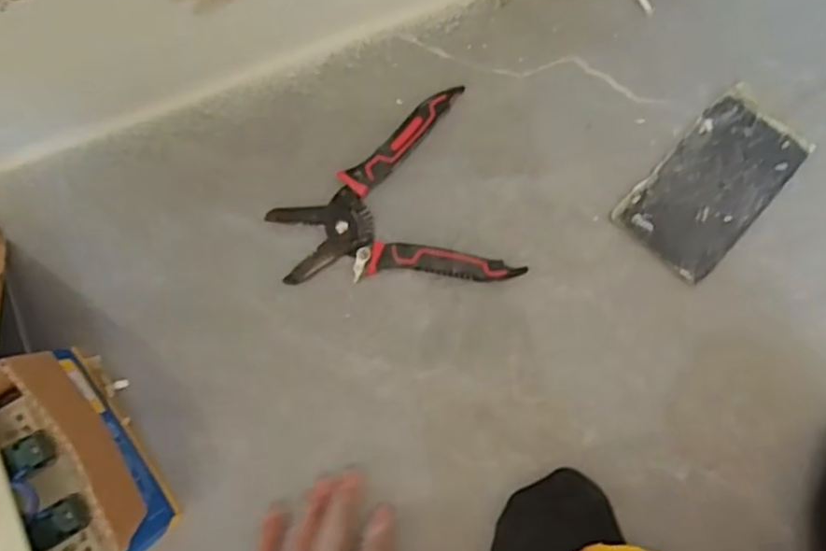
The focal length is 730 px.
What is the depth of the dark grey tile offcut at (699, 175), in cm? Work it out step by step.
Endpoints: (769, 116), (652, 252)
True size ≈ 11.9 cm
Apparent size = √((769 - 652)² + (252 - 116)²) = 179 px
Distance from the camera = focal length × true size / apparent size = 730 × 11.9 / 179 = 48.5 cm
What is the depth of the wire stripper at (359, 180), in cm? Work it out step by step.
Endpoints: (265, 214), (526, 271)
True size ≈ 18.2 cm
Apparent size = √((526 - 265)² + (271 - 214)²) = 267 px
Distance from the camera = focal length × true size / apparent size = 730 × 18.2 / 267 = 49.8 cm
